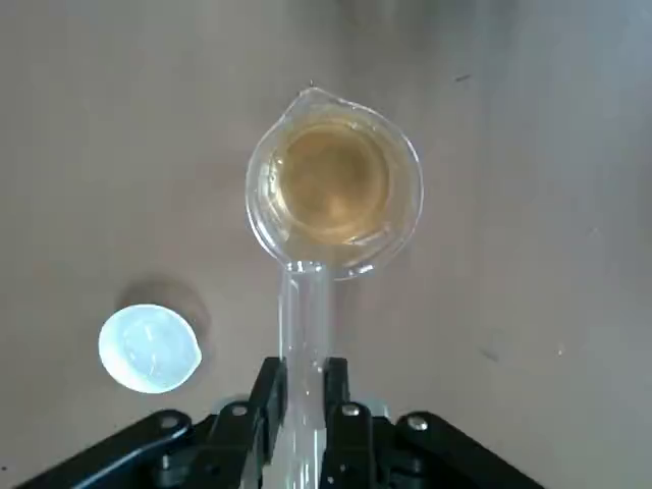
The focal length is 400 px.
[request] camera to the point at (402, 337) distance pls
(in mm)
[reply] 301
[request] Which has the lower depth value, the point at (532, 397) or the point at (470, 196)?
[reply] point at (470, 196)
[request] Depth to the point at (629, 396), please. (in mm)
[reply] 328
